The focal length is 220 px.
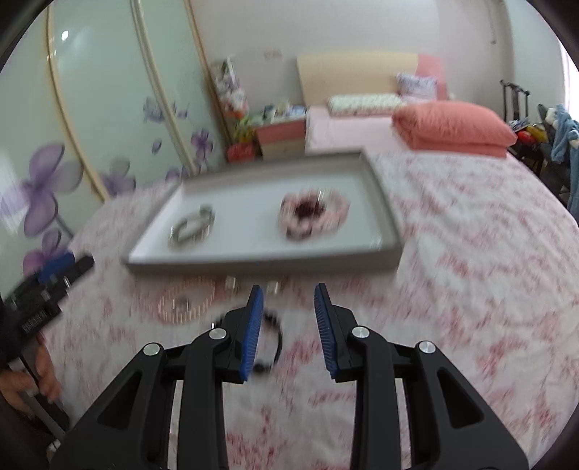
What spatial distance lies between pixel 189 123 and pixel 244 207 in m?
1.69

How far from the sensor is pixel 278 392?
13.0cm

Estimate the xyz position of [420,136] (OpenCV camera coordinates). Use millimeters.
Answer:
(654, -487, 894)

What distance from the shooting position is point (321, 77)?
167.3 cm

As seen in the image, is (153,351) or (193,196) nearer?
(153,351)

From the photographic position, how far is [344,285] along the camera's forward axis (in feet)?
0.61

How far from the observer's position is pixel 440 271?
17.1 cm

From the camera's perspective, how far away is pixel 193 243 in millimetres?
271

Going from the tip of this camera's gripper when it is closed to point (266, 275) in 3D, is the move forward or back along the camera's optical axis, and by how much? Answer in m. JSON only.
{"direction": "forward", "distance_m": 0.068}

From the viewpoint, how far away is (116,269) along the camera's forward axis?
0.27m

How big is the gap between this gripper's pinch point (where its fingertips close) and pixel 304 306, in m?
0.06

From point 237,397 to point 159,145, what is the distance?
5.178 feet

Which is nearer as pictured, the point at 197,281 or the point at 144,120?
the point at 197,281

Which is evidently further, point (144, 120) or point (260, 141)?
point (260, 141)

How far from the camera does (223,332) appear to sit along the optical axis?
7.6 cm

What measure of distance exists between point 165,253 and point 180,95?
1729 mm

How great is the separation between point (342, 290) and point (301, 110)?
6.676 ft

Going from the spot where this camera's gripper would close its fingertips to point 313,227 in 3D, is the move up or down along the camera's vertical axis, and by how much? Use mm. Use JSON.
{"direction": "up", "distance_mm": 44}

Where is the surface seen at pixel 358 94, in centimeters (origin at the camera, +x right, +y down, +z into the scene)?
(65.3, -131.9, 172.2)

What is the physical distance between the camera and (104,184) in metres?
0.83

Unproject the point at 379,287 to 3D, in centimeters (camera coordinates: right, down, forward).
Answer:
(7.8, 4.5, 17.8)

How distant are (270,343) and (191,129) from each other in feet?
6.14

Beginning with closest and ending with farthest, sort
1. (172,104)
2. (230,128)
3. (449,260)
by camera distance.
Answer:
1. (449,260)
2. (172,104)
3. (230,128)

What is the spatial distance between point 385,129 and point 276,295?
143.3cm

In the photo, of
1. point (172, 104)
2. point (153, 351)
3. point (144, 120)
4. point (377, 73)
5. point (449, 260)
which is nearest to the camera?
point (153, 351)

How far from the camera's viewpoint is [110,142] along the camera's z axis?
833 mm

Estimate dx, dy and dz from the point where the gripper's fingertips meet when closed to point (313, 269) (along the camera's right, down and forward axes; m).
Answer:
(0.020, -0.007, 0.056)
